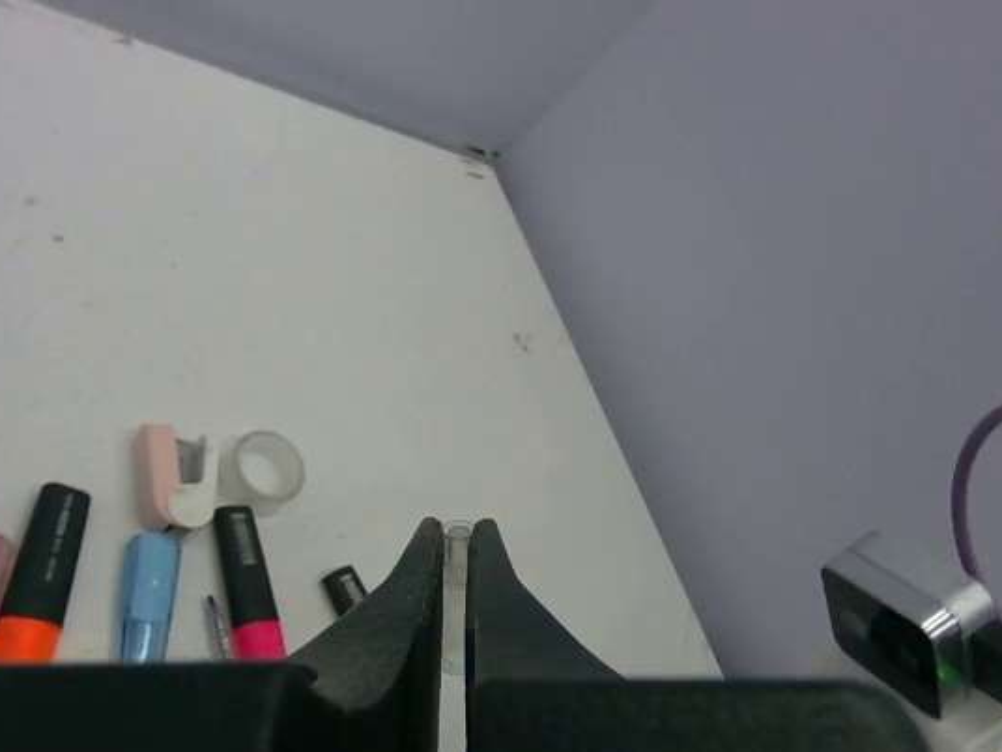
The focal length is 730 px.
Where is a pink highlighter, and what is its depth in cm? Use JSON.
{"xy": [245, 580], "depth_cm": 41.1}
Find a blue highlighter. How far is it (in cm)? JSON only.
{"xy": [146, 595], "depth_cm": 37.1}
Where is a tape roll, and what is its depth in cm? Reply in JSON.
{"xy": [266, 468], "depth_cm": 47.0}
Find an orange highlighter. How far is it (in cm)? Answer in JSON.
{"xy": [30, 580], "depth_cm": 33.6}
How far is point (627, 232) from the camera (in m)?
0.84
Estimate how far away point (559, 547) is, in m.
0.65
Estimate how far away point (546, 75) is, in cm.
84.4
